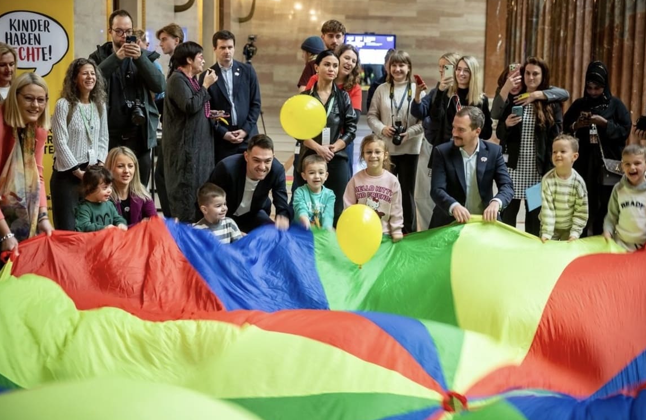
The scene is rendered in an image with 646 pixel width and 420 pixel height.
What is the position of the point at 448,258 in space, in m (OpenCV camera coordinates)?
(0.65, 0.25, 4.30)

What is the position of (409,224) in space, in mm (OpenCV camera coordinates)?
(628, 104, 6076)

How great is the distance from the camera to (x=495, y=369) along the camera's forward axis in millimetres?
3362

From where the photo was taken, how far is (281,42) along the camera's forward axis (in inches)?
606

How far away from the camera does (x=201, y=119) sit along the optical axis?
5718 millimetres

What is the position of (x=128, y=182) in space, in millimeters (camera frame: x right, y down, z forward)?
(-1157, -162, 4977)

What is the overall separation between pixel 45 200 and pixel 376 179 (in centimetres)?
189

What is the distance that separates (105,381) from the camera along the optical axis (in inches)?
88.9

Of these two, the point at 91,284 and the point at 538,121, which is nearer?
the point at 91,284

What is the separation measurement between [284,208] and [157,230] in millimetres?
986

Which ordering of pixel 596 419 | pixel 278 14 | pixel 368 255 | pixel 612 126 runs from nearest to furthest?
pixel 596 419 < pixel 368 255 < pixel 612 126 < pixel 278 14

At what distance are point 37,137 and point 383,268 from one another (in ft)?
6.21

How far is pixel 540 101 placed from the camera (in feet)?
18.6

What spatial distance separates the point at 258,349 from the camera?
3.20 m

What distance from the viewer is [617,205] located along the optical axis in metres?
4.73

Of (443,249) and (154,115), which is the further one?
(154,115)

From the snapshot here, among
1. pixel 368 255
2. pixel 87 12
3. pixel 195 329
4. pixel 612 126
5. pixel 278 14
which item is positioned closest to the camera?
pixel 195 329

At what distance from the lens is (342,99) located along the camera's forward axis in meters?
5.72

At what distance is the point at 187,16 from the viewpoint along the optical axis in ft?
39.9

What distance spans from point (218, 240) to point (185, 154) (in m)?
1.35

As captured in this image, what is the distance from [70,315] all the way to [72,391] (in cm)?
142

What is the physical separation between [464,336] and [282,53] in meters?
12.5

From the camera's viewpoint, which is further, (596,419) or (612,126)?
(612,126)
